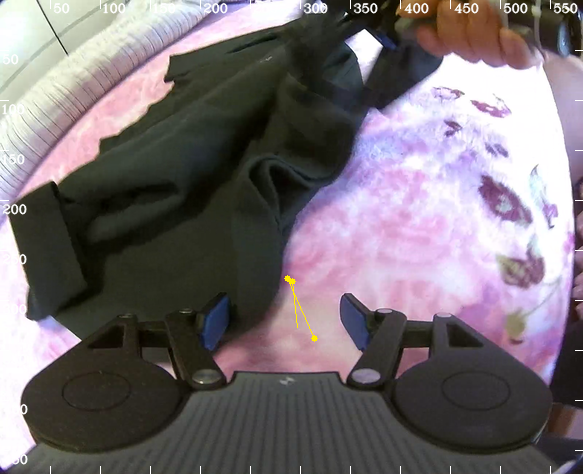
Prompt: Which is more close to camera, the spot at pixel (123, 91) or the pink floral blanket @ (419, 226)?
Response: The pink floral blanket @ (419, 226)

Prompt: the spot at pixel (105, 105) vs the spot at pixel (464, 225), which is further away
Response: The spot at pixel (105, 105)

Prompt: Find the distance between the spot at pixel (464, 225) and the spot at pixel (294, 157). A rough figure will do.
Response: 6 inches

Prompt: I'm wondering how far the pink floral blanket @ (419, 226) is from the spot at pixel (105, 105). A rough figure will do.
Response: 24 inches

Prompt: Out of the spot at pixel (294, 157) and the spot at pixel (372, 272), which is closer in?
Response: The spot at pixel (372, 272)

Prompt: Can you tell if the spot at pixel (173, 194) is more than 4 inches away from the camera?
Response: Yes

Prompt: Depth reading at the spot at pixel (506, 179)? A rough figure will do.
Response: 8 inches

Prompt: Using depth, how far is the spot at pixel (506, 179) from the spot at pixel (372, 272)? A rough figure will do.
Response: 7 inches

